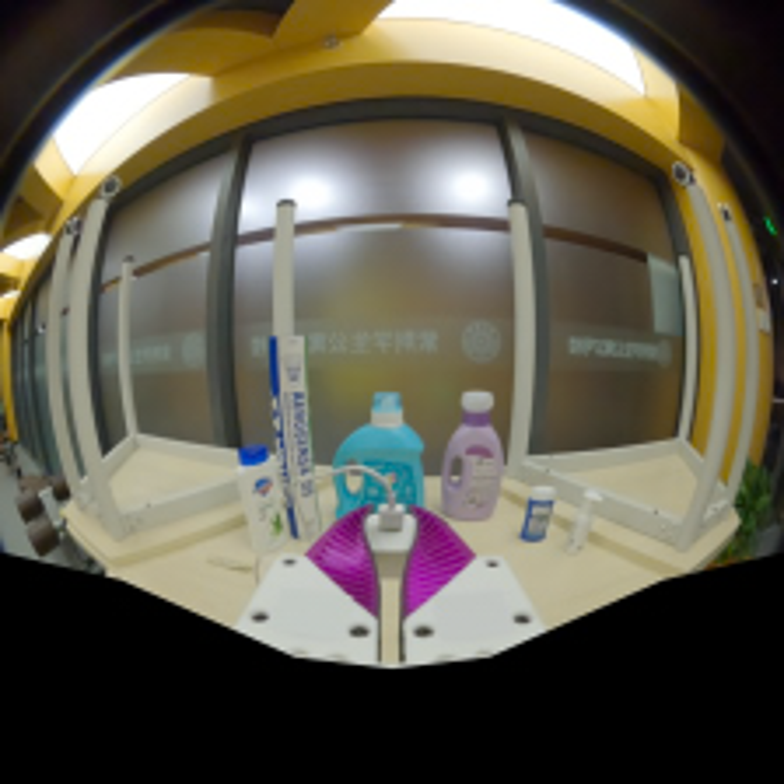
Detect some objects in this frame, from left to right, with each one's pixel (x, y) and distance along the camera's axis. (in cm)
white bottle with blue cap: [260, 488]; 47.1 cm
blue and white box: [288, 372]; 48.2 cm
blue detergent bottle: [386, 446]; 54.8 cm
purple detergent bottle: [474, 495]; 59.0 cm
small white tube: [582, 523]; 42.9 cm

